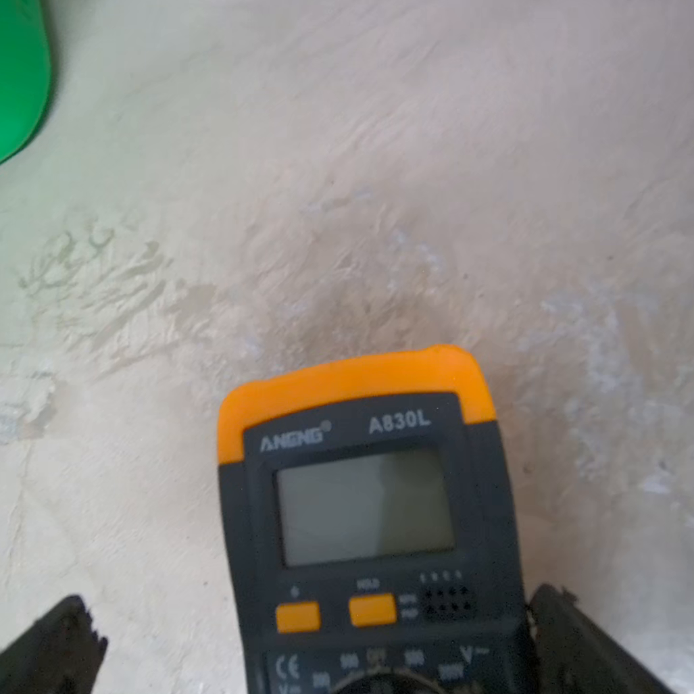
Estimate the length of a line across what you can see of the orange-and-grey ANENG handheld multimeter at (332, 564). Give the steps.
Real span ≈ 6.1 cm
Endpoints: (232, 579), (517, 538)
Apparent span = √((517 - 232)² + (579 - 538)²) = 288 px
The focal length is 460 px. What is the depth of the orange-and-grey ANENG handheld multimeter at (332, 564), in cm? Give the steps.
Distance = focal length · real span / apparent span = 460 · 6.1 / 288 = 9.7 cm
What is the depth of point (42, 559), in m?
0.187
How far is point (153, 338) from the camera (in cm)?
17.4
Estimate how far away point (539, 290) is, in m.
0.128
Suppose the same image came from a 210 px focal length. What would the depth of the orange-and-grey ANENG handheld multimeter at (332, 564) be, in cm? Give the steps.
Distance = focal length · real span / apparent span = 210 · 6.1 / 288 = 4.4 cm
